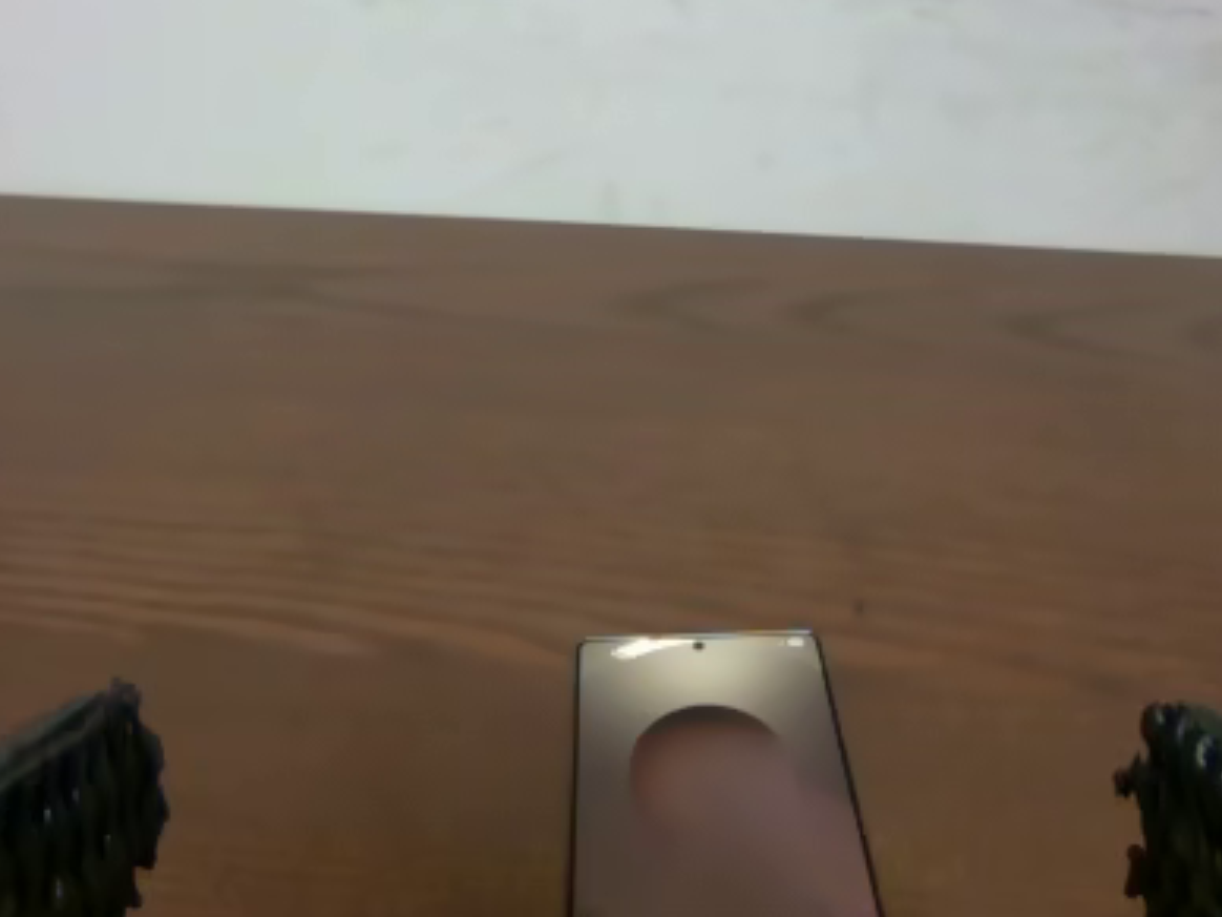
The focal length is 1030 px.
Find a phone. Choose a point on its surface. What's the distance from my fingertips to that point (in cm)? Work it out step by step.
Where the fingertips would meet: pixel (658, 757), depth ~ 9.5 cm
Phone: pixel (719, 861), depth ~ 27.0 cm
Forward = object depth - fingertip depth = 27.0 - 9.5 = 17.5 cm
Right of the fingertips ~ 1.4 cm
Down from the fingertips ~ 9.0 cm
Straight-line distance = sqrt(forward**2 + right**2 + down**2) = sqrt(17.5**2 + 1.4**2 + 9.0**2) = 19.7 cm
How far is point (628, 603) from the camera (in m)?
0.352
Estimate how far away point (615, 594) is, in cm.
35.5
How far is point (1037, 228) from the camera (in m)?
0.617
